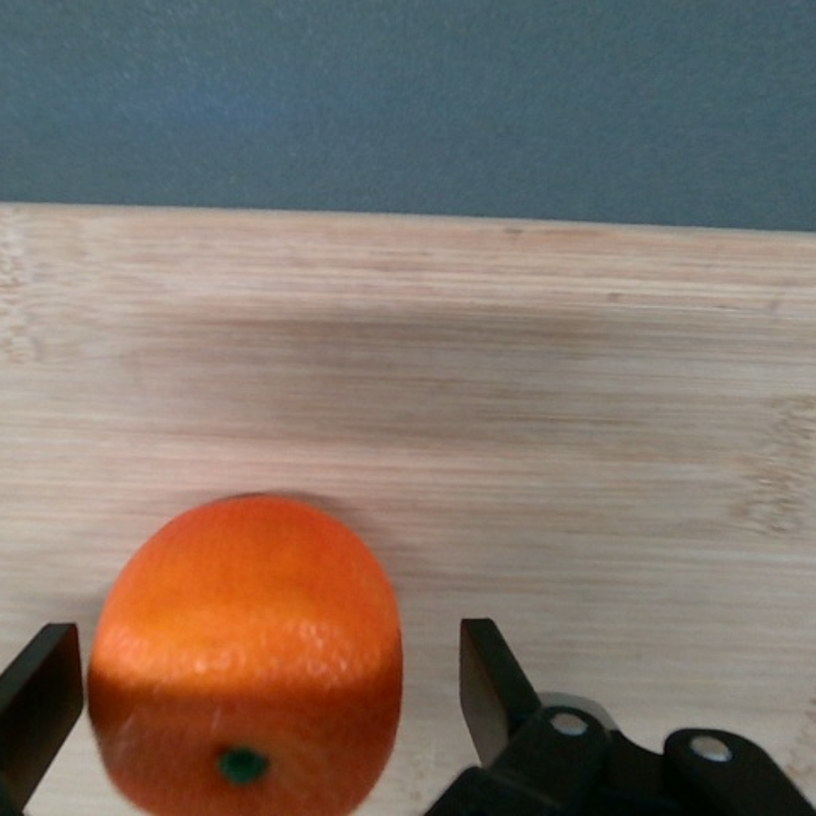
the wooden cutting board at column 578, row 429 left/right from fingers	right by 7.2 cm
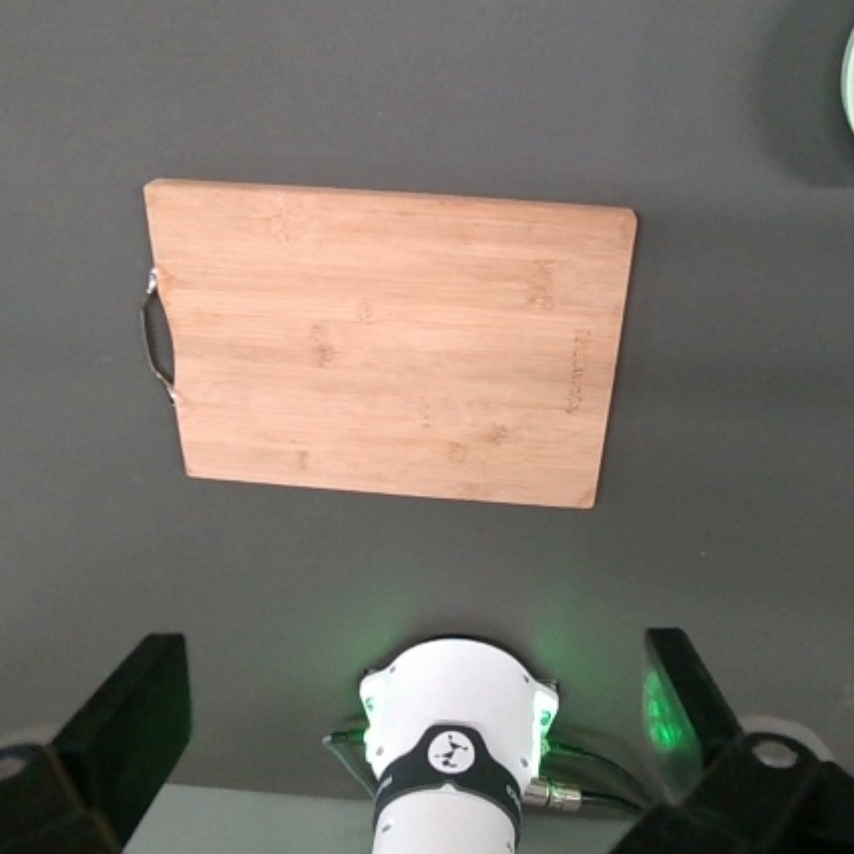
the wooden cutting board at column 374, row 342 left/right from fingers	left by 5.8 cm
